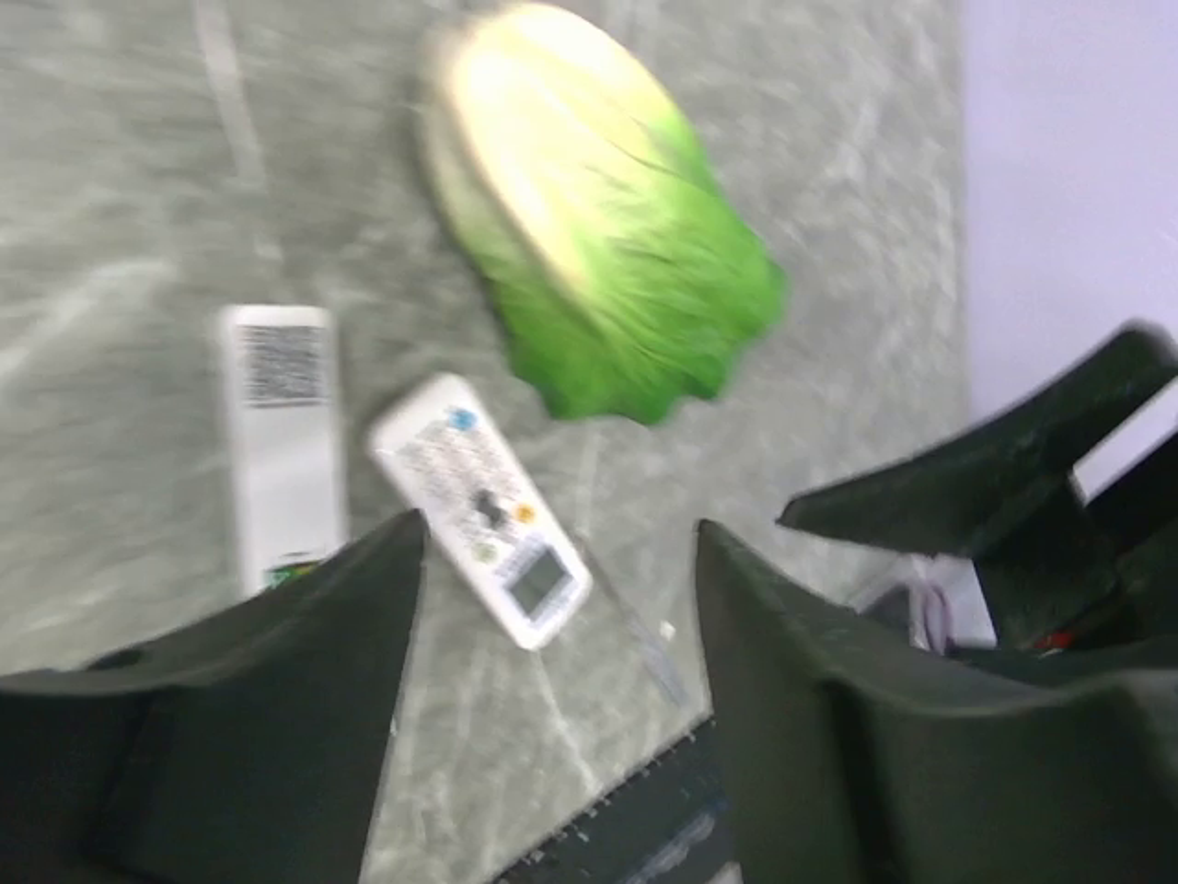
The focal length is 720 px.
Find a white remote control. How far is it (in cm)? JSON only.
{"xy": [438, 450], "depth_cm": 29.0}
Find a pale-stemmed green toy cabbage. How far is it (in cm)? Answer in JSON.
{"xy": [578, 192], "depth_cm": 25.2}
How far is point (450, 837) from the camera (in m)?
0.34
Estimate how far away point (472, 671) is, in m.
0.34
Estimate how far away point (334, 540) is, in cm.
26.7
